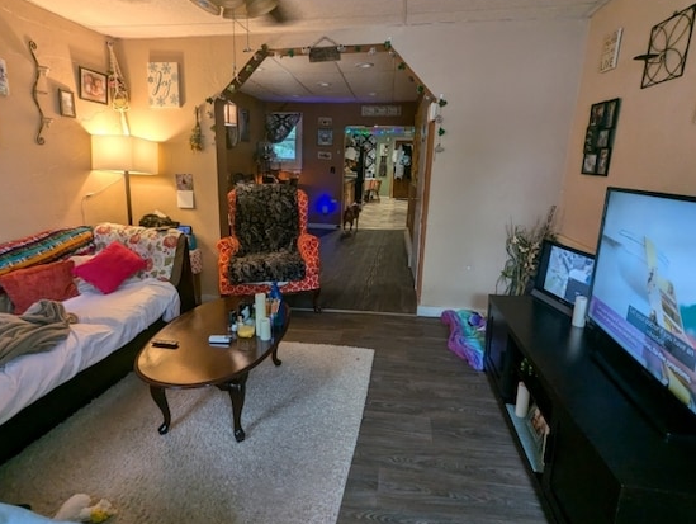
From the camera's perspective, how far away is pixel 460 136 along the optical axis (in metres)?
3.00

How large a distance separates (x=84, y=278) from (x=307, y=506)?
6.63 feet

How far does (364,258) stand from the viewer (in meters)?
5.36

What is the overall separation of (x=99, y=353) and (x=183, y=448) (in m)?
0.70

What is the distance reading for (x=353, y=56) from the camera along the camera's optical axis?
3.72 metres

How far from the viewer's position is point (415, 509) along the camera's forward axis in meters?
1.55

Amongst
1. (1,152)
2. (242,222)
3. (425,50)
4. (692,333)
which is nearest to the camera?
(692,333)

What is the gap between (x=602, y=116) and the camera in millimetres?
2396

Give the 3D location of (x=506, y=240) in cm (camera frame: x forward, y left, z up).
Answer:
(315, -131, 19)

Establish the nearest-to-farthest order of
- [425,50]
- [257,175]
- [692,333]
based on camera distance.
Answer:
[692,333] < [425,50] < [257,175]

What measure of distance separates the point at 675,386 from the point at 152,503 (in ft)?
6.44

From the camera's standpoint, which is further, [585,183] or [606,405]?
[585,183]

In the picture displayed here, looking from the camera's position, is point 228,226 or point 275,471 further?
point 228,226

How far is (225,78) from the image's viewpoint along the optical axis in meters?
3.10

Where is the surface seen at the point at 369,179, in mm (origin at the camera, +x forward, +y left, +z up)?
(12638, -711, 2828)

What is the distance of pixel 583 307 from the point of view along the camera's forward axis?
202 centimetres

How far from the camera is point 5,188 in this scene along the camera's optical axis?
2325mm

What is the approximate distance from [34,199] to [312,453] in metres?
2.57

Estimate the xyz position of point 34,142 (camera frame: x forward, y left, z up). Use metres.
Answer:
(2.49, 2.20, 0.84)

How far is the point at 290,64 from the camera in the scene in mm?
4203

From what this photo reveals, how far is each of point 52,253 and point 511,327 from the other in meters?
2.94

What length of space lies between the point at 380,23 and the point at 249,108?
4066 millimetres

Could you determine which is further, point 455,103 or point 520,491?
point 455,103
